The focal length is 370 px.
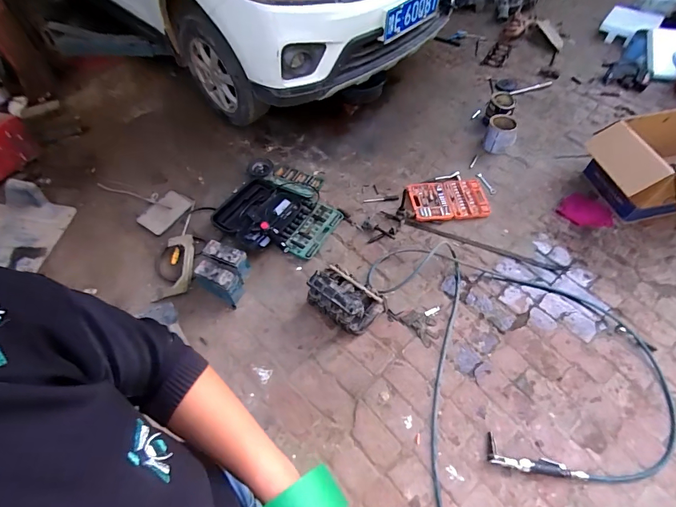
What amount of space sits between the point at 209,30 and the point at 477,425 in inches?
80.89

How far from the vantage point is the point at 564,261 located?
1667 mm

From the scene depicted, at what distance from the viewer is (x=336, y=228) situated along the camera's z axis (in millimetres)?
1800

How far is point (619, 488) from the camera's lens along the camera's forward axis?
1.187 m

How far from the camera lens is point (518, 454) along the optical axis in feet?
4.091

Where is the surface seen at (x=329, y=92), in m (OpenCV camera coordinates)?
(-0.044, -0.797, 1.819)

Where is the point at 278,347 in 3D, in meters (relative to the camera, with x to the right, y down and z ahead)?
(-0.243, 0.388, 1.505)

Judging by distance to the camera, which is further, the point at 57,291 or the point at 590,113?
the point at 590,113

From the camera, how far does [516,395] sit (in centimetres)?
136.0

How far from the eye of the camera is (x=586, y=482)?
47.18 inches

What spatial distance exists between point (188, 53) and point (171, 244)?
1130 millimetres

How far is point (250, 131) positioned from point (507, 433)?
2039 mm

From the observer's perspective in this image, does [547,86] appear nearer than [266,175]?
No

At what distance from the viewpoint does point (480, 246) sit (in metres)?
1.720

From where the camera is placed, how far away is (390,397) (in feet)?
4.480

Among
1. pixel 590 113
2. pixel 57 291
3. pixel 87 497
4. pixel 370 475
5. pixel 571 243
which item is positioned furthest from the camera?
pixel 590 113

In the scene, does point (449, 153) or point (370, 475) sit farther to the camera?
point (449, 153)

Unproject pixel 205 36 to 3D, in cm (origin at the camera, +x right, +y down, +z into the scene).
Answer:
(-65.4, -107.5, 181.4)

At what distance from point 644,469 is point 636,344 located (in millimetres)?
450

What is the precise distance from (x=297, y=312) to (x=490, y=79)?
1.971 metres

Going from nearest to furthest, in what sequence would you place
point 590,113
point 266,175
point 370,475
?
point 370,475 < point 266,175 < point 590,113

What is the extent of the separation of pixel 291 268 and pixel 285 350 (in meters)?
0.383

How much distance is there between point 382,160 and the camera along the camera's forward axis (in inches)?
81.45
